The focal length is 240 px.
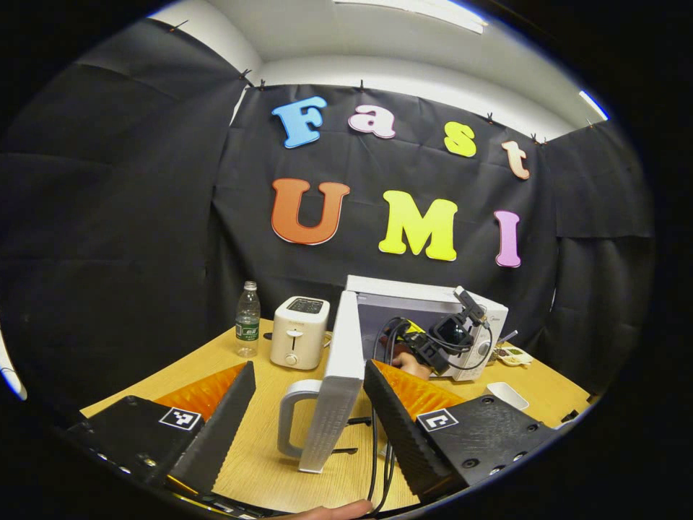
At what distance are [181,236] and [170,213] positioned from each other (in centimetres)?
10.8

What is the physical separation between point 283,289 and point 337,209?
1.360 feet

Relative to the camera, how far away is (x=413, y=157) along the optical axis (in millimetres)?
917

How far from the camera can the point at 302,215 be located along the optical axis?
874 mm

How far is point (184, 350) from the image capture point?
707 millimetres

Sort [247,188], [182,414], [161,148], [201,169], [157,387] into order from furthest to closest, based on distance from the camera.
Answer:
[247,188]
[201,169]
[161,148]
[157,387]
[182,414]

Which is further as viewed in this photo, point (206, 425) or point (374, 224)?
point (374, 224)

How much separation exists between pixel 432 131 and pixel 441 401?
3.971 feet

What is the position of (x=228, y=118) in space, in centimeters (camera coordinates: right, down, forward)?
(-49.3, -72.4, 73.8)

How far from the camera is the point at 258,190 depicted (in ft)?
2.757

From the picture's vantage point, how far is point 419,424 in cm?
6.9

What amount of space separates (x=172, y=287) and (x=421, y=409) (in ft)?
2.879

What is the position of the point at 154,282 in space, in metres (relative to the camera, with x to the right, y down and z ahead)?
(-0.650, 0.088, 0.582)

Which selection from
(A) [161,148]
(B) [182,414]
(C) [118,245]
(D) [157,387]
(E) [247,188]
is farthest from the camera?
(E) [247,188]

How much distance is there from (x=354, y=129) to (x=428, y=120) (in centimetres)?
40.2

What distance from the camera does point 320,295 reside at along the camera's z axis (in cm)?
86.2

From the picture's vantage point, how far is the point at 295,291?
2.800 ft

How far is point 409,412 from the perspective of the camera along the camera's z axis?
0.084 metres

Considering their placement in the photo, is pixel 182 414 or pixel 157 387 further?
pixel 157 387

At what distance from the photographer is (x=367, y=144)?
0.905m

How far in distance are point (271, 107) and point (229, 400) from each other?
1241 mm

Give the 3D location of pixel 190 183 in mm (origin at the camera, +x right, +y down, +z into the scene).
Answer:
(-563, -327, 667)

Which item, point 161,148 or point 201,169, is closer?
point 161,148
